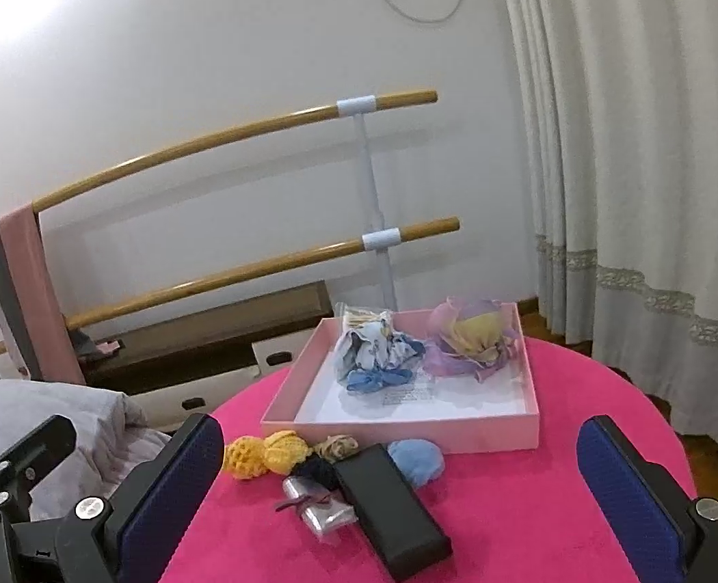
what is distance between the purple-and-yellow scrunchie near [475, 340] and the blue puff near [417, 460] Answer: 167 millimeters
How far is the surface at [487, 539] from me, looking through this camera? Answer: 282 millimeters
Please tell me the depth of the tan scrunchie near [338, 446] as seen from the camera. Answer: 375 millimeters
farther from camera: the blue puff near [417, 460] or the purple-and-yellow scrunchie near [475, 340]? Answer: the purple-and-yellow scrunchie
Check whether the distance from the camera to the surface at [325, 350] exceeds 300 millimeters. Answer yes or no. Answer: yes
What's the distance to the surface at [63, 180] from the camera position? Answer: 1440 millimeters
What's farther from the viewpoint: the surface at [528, 343] or the surface at [96, 263]? Answer: the surface at [96, 263]
Is the surface at [546, 312] nearer the camera than the surface at [323, 38], or is it the reverse? Answer: the surface at [323, 38]
